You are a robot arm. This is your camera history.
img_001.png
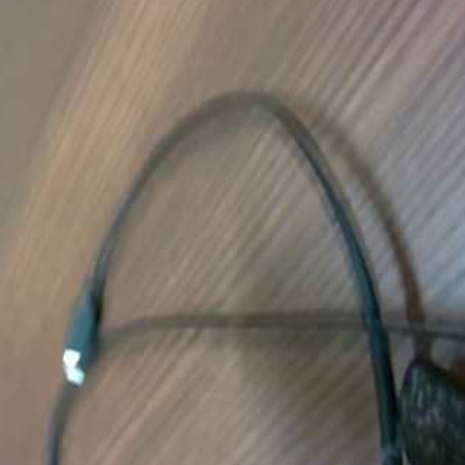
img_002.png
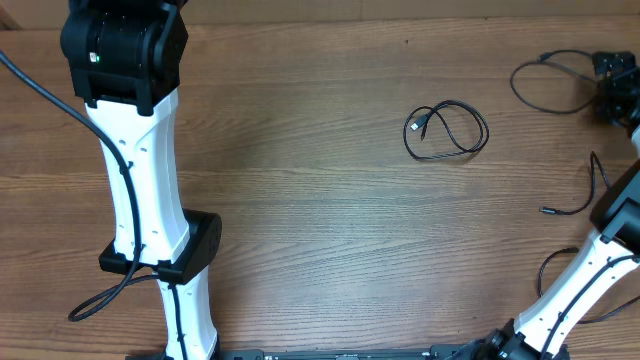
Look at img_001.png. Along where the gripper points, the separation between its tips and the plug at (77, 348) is 0.102 meters.
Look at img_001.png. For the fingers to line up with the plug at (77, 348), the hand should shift 0.046 meters left.
